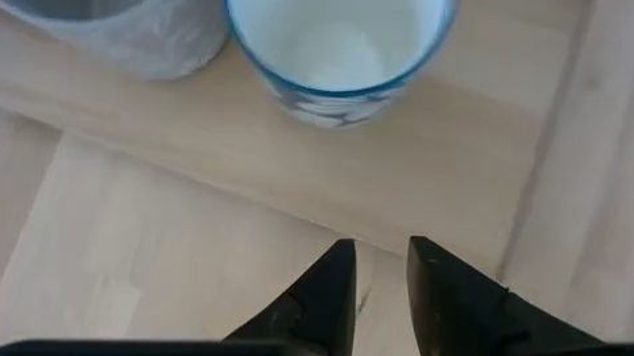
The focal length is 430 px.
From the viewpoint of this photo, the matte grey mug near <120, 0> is 25.8 cm away.
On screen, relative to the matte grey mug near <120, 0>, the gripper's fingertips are lower.
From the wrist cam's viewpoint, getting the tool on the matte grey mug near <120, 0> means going up.
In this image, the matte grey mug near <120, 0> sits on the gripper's left.
